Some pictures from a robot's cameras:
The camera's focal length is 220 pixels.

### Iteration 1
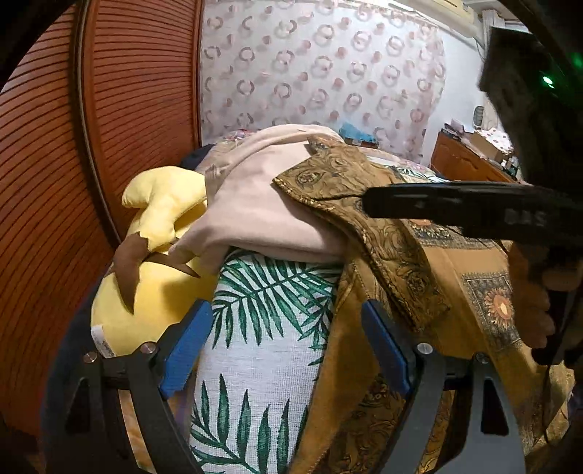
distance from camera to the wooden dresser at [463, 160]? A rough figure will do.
Maybe 137 cm.

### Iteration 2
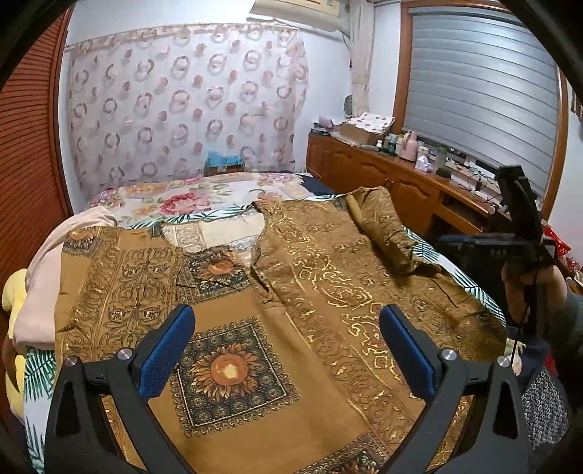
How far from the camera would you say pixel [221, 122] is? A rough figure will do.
It's about 169 cm away.
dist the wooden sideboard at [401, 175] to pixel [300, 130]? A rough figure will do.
My estimate is 116 cm.
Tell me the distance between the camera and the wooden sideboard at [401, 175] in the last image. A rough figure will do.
It's 129 cm away.
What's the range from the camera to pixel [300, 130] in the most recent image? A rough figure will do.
202 cm, roughly.
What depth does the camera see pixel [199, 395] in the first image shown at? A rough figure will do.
Somewhere near 9 cm.
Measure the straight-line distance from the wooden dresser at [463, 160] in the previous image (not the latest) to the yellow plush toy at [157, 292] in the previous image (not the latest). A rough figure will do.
Roughly 215 cm.
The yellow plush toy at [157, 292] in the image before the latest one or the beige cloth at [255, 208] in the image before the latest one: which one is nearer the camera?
Going with the beige cloth.
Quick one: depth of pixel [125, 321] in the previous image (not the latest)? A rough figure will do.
Depth: 20 cm.
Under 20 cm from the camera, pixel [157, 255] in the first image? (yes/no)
no
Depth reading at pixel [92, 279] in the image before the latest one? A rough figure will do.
Somewhere near 46 cm.
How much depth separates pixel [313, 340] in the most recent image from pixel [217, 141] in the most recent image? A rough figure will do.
It's 157 cm deeper.
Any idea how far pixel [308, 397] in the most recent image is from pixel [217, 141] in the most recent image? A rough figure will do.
Around 201 cm, point to point.
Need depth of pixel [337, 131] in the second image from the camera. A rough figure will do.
About 178 cm.
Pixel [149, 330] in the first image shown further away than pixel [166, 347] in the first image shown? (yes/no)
yes
